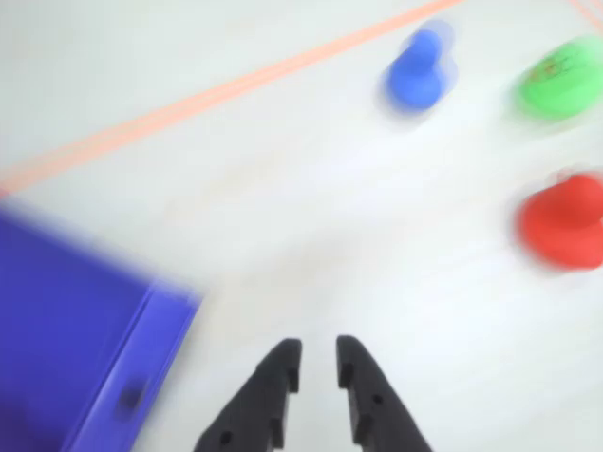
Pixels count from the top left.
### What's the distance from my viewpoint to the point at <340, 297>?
24.8 centimetres or so.

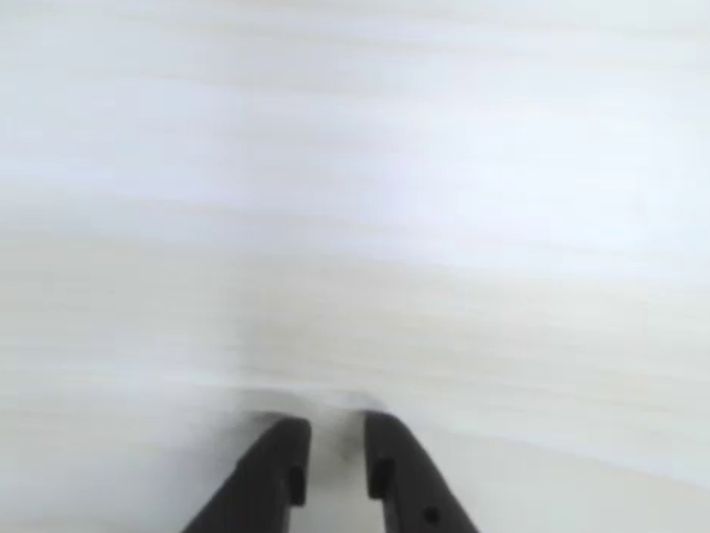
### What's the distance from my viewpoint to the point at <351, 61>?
12.5 centimetres or so.

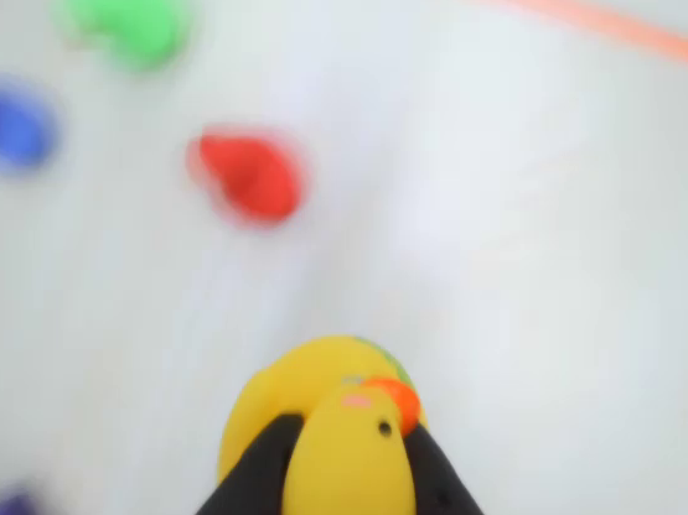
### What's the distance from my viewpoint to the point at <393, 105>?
27.6 centimetres or so.

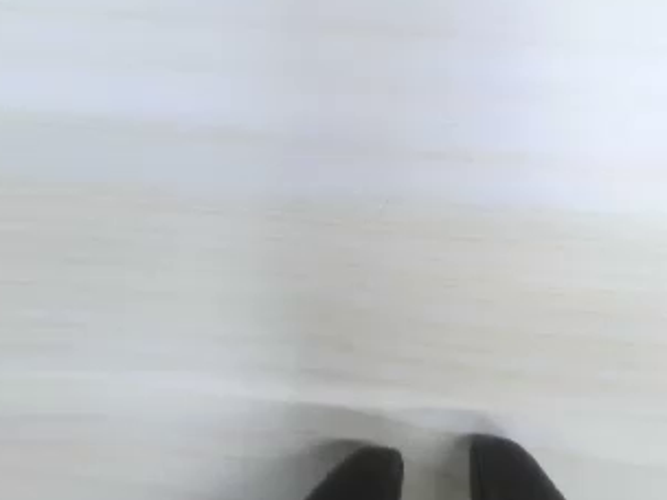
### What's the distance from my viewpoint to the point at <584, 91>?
11.9 centimetres or so.

